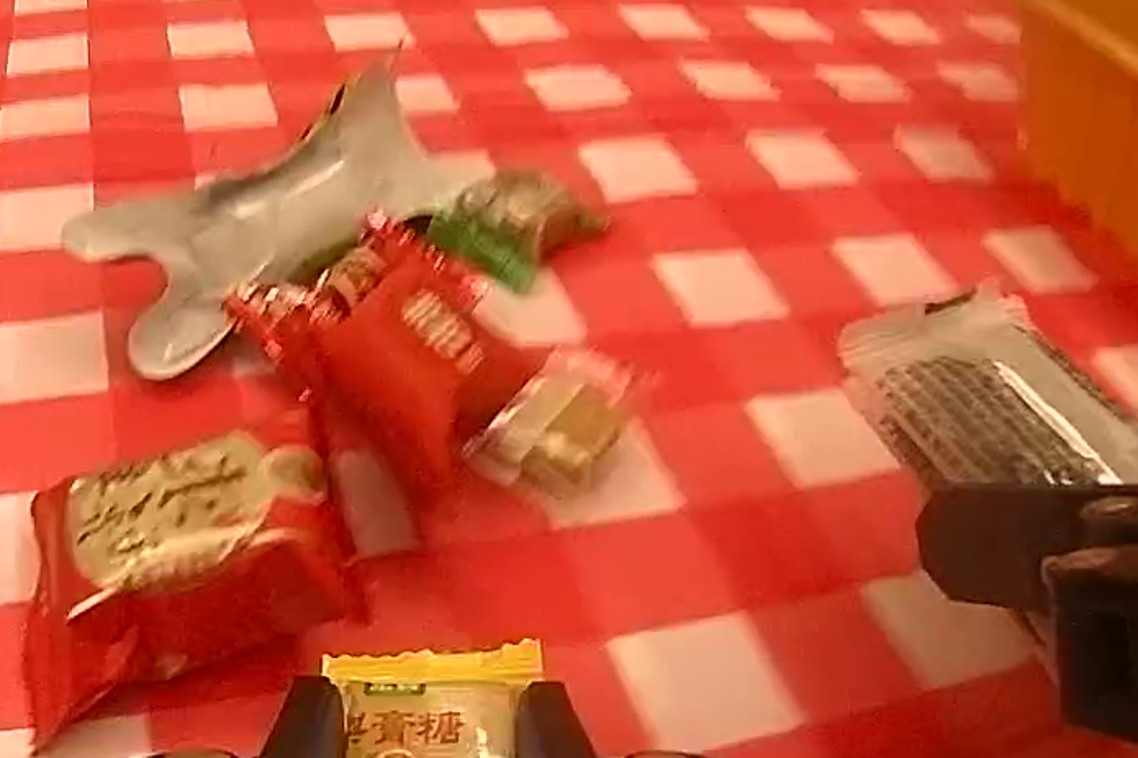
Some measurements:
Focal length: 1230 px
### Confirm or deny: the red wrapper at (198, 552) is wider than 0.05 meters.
Nope

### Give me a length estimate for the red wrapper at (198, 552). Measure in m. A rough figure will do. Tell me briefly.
Roughly 0.05 meters at its longest.

